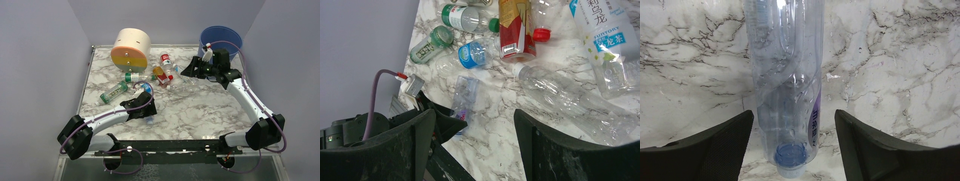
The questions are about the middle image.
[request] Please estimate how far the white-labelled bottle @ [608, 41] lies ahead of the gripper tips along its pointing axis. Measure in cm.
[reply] Roughly 11.4 cm.
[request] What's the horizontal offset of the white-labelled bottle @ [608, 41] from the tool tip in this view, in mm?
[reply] Right: 186 mm.
